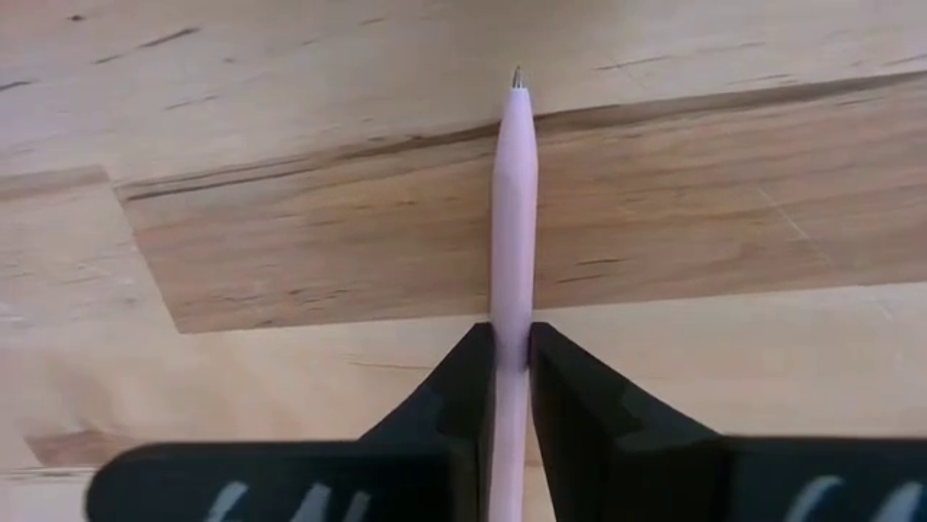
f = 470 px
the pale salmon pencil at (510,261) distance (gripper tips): 0.8 in
